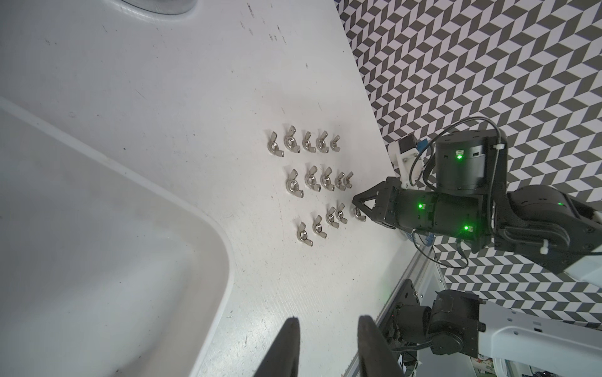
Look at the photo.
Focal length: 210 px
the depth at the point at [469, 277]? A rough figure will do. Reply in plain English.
Along the camera's viewing axis, the point at [469, 277] is 23in out.

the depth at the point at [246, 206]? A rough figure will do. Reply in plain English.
Along the camera's viewing axis, the point at [246, 206] is 10in out.

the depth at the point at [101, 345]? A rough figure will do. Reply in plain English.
Along the camera's viewing axis, the point at [101, 345] is 6in out.

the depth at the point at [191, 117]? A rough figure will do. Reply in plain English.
Along the camera's viewing axis, the point at [191, 117] is 9in out.

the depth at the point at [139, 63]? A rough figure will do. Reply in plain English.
Along the camera's viewing axis, the point at [139, 63] is 8in out.

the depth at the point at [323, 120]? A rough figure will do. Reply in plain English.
Along the camera's viewing axis, the point at [323, 120] is 16in out.

